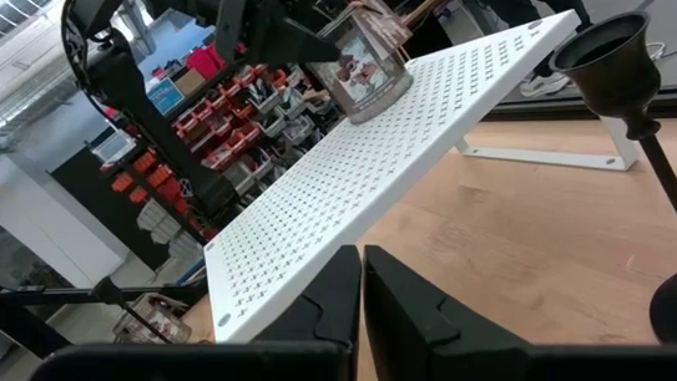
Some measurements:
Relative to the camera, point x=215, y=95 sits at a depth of 7.4ft.
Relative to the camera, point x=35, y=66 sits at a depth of 11.1ft.
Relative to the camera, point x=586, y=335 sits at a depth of 0.8ft.
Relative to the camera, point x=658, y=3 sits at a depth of 7.6ft.
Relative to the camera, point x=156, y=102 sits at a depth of 7.0ft.
